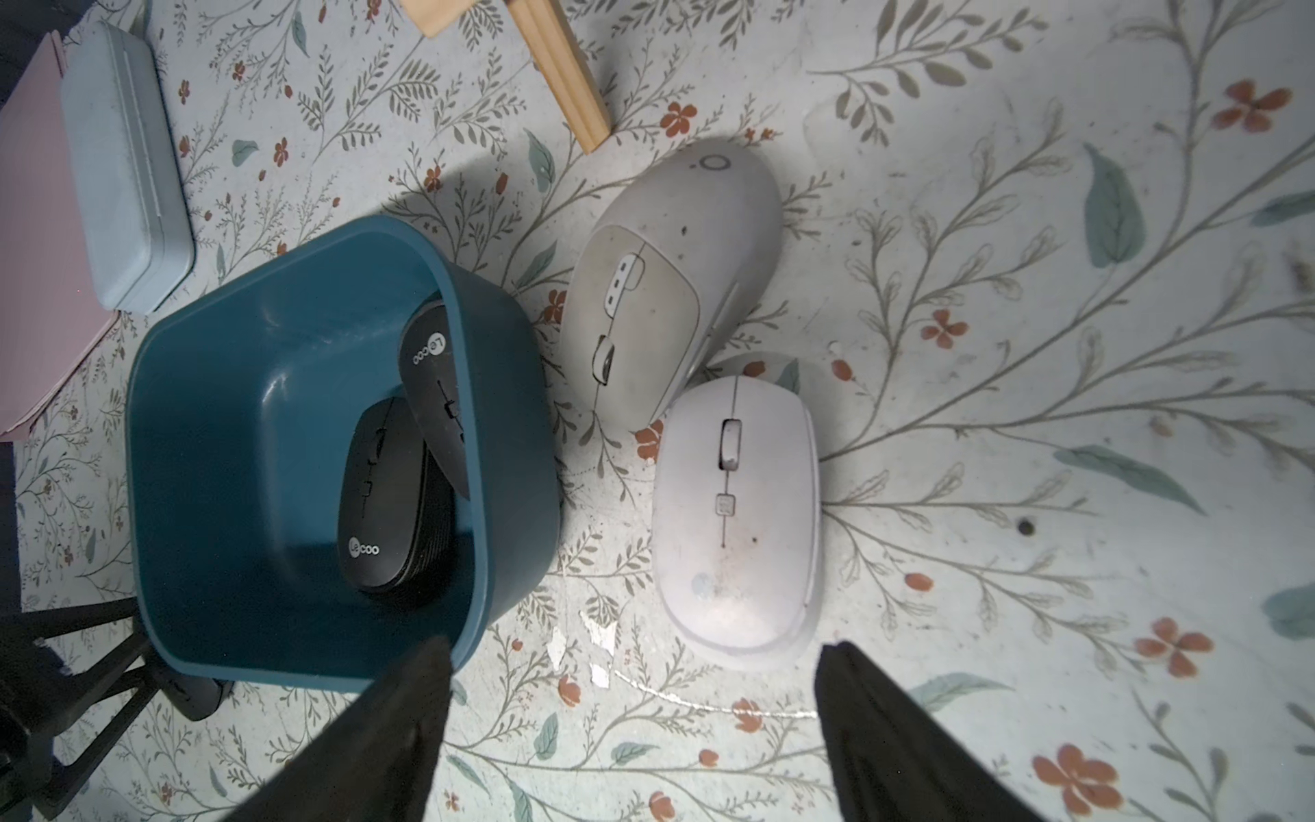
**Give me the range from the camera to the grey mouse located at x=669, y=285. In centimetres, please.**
15.3 centimetres

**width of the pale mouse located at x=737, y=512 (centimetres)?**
5.6 centimetres

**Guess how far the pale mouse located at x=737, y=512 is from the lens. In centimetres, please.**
15.3 centimetres

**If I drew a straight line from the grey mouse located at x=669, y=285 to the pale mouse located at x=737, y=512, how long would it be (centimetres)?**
7.3 centimetres

